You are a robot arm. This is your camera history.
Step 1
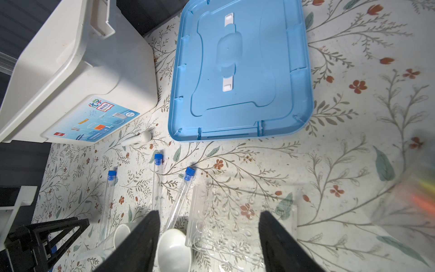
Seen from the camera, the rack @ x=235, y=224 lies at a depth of 217 millimetres.
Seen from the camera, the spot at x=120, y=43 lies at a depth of 289 millimetres.
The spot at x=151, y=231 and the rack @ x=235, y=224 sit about 169 millimetres from each other.
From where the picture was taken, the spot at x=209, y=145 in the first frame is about 270 millimetres away.
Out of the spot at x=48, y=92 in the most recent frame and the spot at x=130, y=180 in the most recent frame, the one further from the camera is the spot at x=130, y=180 in the most recent frame.
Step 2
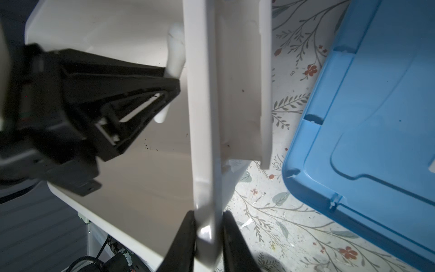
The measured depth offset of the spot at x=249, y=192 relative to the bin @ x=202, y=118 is 174 millimetres.
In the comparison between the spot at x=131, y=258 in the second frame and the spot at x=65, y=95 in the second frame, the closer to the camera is the spot at x=65, y=95 in the second frame.
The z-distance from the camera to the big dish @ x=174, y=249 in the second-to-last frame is 239 millimetres.
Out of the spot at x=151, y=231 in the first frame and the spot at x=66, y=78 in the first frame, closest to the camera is the spot at x=151, y=231 in the first frame.
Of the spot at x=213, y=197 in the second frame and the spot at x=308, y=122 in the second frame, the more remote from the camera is the spot at x=308, y=122 in the second frame.
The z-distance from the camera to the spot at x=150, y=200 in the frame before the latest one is 300 millimetres.
